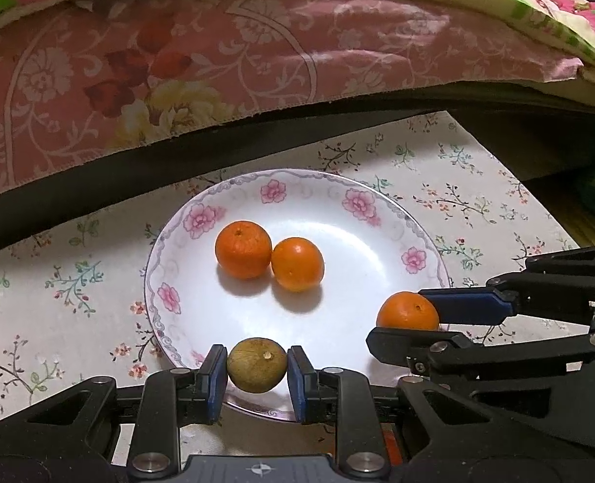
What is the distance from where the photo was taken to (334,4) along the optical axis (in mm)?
257

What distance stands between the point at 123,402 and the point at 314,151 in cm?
27.3

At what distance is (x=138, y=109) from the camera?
23.0 centimetres

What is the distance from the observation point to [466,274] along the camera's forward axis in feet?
0.852

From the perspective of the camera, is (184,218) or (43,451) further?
(184,218)

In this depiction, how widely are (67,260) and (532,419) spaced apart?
28.6cm

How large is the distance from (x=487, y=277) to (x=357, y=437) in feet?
0.774

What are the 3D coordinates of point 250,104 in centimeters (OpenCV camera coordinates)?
(-3.5, -10.6, 26.6)

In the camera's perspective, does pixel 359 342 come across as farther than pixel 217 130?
No

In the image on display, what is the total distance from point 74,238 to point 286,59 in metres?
0.217

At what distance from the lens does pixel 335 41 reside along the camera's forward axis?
0.889 ft

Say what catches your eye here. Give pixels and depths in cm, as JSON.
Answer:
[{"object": "white plate", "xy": [359, 229], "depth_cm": 26.2}, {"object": "brownish-green round fruit", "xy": [257, 365], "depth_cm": 14.0}, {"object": "pink flowered cover", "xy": [164, 63], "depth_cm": 22.5}]

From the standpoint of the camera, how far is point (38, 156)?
0.211 m

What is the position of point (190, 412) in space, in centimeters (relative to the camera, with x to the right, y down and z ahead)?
(-3.2, 5.2, 9.8)

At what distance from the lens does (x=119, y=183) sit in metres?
0.261

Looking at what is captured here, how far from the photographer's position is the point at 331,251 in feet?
0.831

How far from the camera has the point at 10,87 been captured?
0.179 metres

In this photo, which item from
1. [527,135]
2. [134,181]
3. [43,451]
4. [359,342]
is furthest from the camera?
[527,135]
